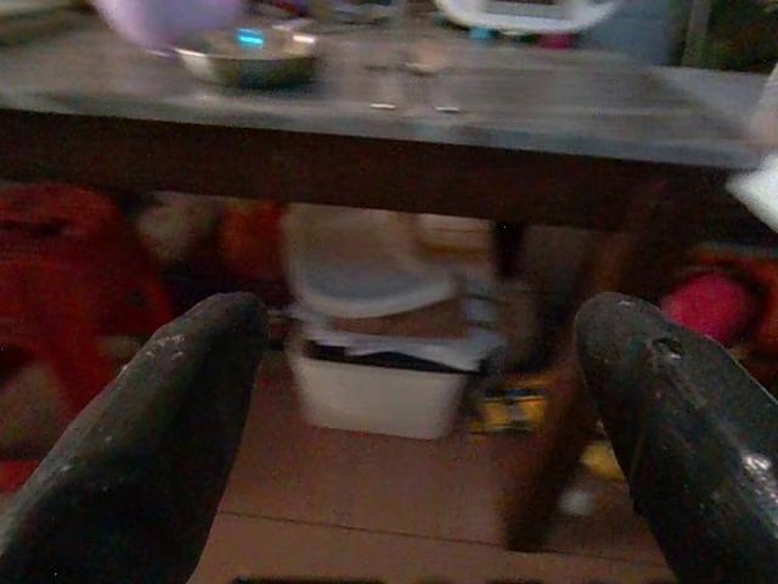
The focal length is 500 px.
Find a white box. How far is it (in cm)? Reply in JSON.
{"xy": [344, 396], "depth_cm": 92.5}
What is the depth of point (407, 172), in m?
0.429
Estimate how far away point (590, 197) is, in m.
0.429
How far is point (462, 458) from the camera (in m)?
0.958
